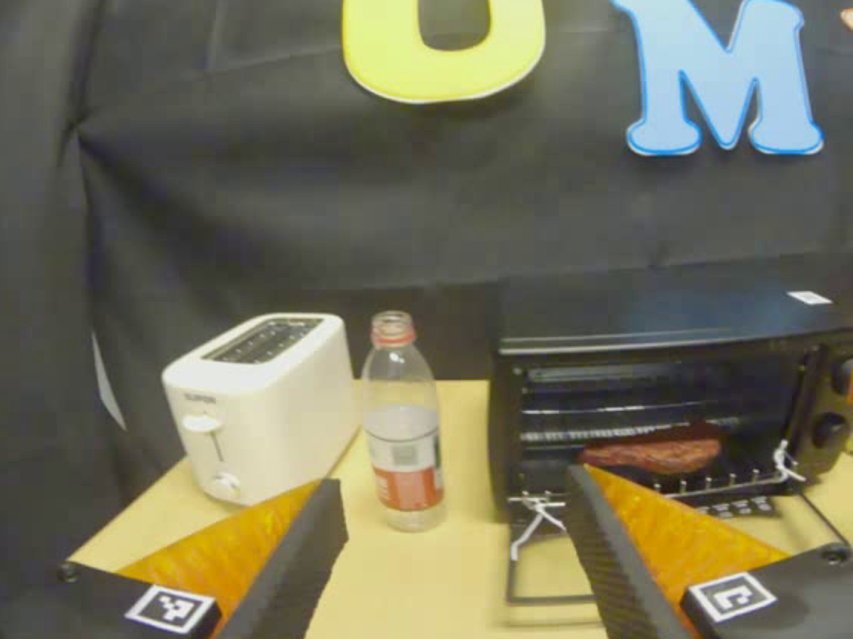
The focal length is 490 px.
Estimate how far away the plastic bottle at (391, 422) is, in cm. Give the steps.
Physical size ≈ 6.3 cm
Edge pixels: (363, 424), (438, 419)
Apparent size = √((438 − 363)² + (424 − 419)²) = 75 px
Distance = focal length × physical size ÷ apparent size = 490 × 6.3 ÷ 75 = 41.2 cm
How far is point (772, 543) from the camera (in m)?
0.287
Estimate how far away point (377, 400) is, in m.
0.382
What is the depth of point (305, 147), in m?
0.714
